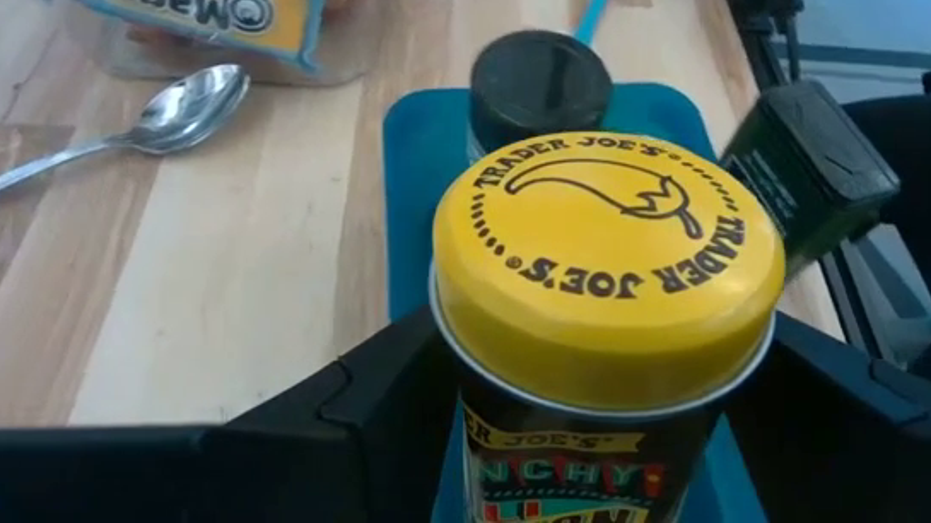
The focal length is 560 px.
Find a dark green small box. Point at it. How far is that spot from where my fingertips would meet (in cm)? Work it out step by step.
Where the fingertips would meet: at (593, 317), depth ≈ 11.0 cm
Dark green small box: at (808, 173), depth ≈ 20.4 cm
Forward = object depth - fingertip depth = 20.4 - 11.0 = 9.4 cm
Right of the fingertips ≈ 8.9 cm
Down from the fingertips ≈ -3.7 cm
Straight-line distance = √(forward² + right² + down²) = √(9.4² + 8.9² + (-3.7)²) = 13.5 cm
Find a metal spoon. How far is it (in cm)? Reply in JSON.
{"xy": [185, 113], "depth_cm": 25.9}
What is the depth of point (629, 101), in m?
0.236
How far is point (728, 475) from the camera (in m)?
0.219
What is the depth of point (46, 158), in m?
0.246
